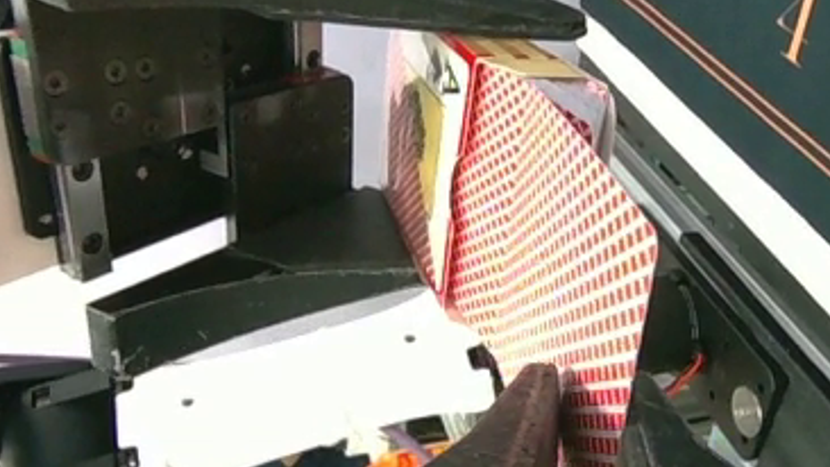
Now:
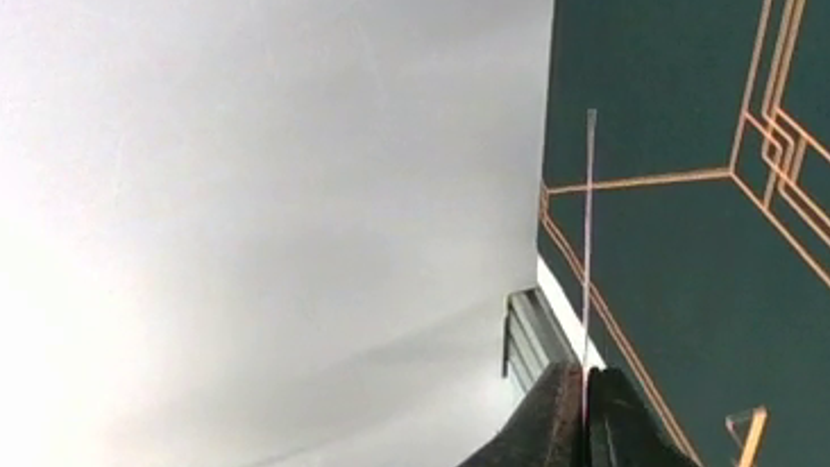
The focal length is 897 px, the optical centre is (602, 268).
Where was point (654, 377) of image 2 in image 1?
[701, 39]
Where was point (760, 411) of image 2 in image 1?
out of view
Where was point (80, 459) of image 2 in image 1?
hidden
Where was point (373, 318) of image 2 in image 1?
hidden
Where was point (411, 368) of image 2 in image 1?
hidden
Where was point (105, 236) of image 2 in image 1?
out of view
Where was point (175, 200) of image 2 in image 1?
out of view
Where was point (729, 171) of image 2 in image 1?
out of view
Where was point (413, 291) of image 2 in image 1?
hidden
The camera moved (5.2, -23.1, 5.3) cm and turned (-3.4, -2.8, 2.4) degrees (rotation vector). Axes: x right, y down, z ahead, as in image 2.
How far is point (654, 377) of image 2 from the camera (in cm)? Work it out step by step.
In image 1: (701, 39)
Lens distortion: small
Without the rotation = (701, 39) rotated by (3.4, 2.8, -2.4) degrees = (737, -25)
Shift in y = -25 - 377 = -402 px
Pixels from centre = -25 - 268 = -293 px
Depth = (focal length × move down - pixels from centre × move ahead) / shift = (897 × (-23.1) - (-293) × 5.3) / (-402) = (-20720.7 - (-1552.9)) / (-402) = -19167.8 / (-402) = 47.7 cm
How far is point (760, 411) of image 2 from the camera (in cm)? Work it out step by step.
In image 1: out of view, so can't triangulate
Depth by eye ≈ 37.5 cm
